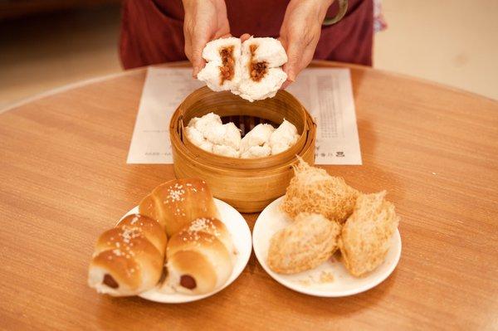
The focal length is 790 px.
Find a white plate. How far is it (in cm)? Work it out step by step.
Pixel: (324, 270)
Edge pixels: (252, 238), (378, 283)
Apparent span = sqrt((378 - 252)^2 + (283 - 238)^2) = 134 px
Physical span ≈ 13.8 cm
Depth = focal length * physical span / apparent span = 790 * 13.8 / 134 = 81.4 cm
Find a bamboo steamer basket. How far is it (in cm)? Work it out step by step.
Pixel: (241, 172)
Edge pixels: (171, 140), (314, 155)
Apparent span = sqrt((314 - 171)^2 + (155 - 140)^2) = 144 px
Physical span ≈ 16.2 cm
Depth = focal length * physical span / apparent span = 790 * 16.2 / 144 = 88.9 cm
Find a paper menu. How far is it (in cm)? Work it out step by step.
Pixel: (306, 89)
Edge pixels: (137, 115), (354, 114)
Apparent span = sqrt((354 - 137)^2 + (115 - 114)^2) = 217 px
Physical span ≈ 29.5 cm
Depth = focal length * physical span / apparent span = 790 * 29.5 / 217 = 107.4 cm
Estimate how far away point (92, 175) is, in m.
0.960
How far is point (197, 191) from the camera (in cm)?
84.6
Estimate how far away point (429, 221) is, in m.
0.903
